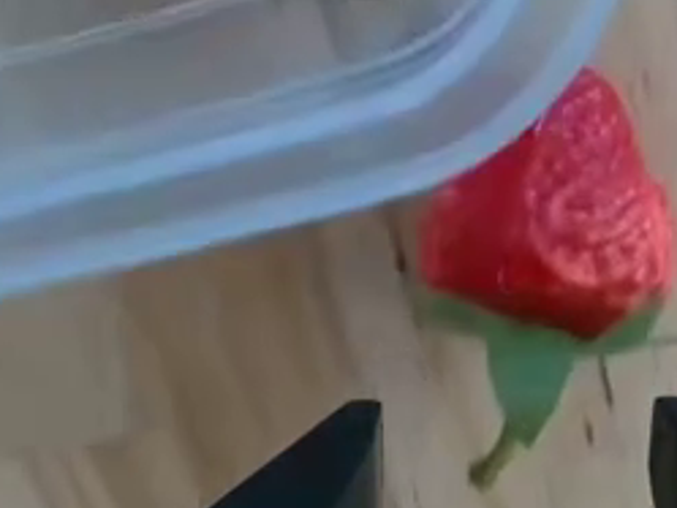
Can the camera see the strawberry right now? Yep.
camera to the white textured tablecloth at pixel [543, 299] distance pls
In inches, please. I don't see a white textured tablecloth.
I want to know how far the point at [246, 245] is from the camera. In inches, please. Approximately 5.3 in.
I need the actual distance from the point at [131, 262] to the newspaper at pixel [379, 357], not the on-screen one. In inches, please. I'd need a view that shows the newspaper, and this one doesn't.
